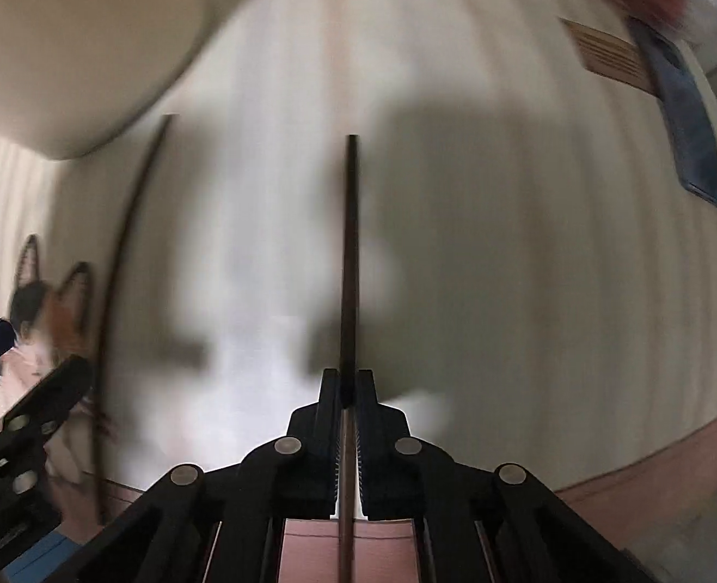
<question>Range to pixel (622, 286)?</question>
<answer>The distance from the camera to pixel (622, 286) is 13.7 centimeters.</answer>
<question>How far from the camera would you say the striped mat near (540, 278) is?</question>
<answer>The camera is separated from the striped mat near (540, 278) by 13.7 centimeters.</answer>
<question>In this picture, how far from the camera is pixel (188, 314)?</question>
<answer>Pixel (188, 314) has a depth from the camera of 13.7 centimeters.</answer>
<question>How far into the scene is pixel (177, 93), counting from the camera?</question>
<answer>From the viewpoint of this photo, pixel (177, 93) is 14.5 centimeters away.</answer>
<question>Report the depth value at pixel (247, 109).</question>
<answer>The distance from the camera to pixel (247, 109) is 14.3 centimeters.</answer>
<question>please estimate depth for pixel (321, 184)</question>
<answer>The distance between the lens and pixel (321, 184) is 14.0 centimeters.</answer>
